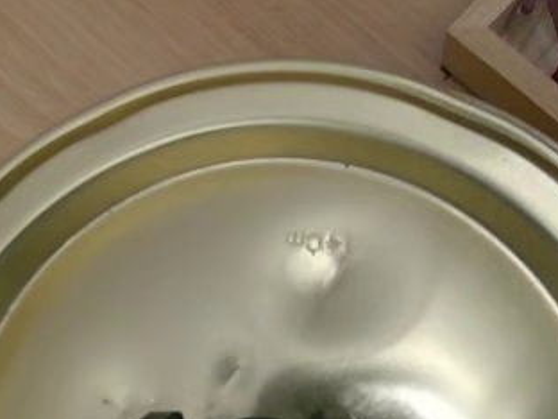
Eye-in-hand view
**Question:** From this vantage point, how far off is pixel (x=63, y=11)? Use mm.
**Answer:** Around 247 millimeters.

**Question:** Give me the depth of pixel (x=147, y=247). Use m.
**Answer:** Maybe 0.148 meters.

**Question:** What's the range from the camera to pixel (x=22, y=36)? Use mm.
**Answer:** 248 millimeters, roughly.

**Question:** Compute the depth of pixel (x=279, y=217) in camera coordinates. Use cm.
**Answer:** About 14.4 centimeters from the camera.

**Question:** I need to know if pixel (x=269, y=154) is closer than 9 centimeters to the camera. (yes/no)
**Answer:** no

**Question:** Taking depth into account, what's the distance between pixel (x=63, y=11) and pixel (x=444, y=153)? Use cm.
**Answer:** Roughly 16.2 centimeters.

